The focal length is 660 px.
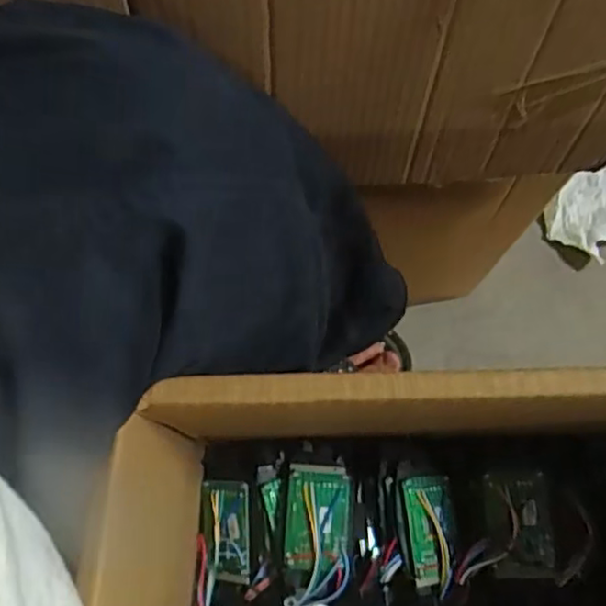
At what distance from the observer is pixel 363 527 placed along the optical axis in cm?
54.0

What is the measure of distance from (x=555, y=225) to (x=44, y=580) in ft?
2.107

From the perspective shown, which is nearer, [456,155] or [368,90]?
[368,90]

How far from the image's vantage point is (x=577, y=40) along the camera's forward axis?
0.324 m

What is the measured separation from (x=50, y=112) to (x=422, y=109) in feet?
0.703

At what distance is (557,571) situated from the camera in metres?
0.502

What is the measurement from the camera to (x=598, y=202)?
2.415 feet

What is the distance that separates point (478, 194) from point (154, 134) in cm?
29.7

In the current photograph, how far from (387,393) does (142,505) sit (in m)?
0.141

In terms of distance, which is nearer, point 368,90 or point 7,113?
point 7,113

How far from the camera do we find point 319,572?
518 mm

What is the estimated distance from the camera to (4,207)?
212 mm

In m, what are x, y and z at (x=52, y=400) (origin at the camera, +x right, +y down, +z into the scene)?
(-0.090, 0.035, 0.235)

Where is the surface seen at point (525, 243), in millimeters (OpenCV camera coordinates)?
(247, -66, 744)

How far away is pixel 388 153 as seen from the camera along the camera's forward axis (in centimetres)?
40.2

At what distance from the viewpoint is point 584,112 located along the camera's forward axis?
372mm

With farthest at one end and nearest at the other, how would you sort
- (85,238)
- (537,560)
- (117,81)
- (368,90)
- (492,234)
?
(492,234) → (537,560) → (368,90) → (117,81) → (85,238)

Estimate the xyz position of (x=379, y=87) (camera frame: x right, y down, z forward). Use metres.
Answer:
(0.040, -0.113, 0.351)

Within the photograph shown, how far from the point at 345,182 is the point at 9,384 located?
0.851 ft

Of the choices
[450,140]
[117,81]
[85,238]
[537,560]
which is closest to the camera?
[85,238]

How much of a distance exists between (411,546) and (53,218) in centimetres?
40.5

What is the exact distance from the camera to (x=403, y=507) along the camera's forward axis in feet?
1.701

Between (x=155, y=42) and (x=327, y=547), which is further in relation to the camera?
(x=327, y=547)
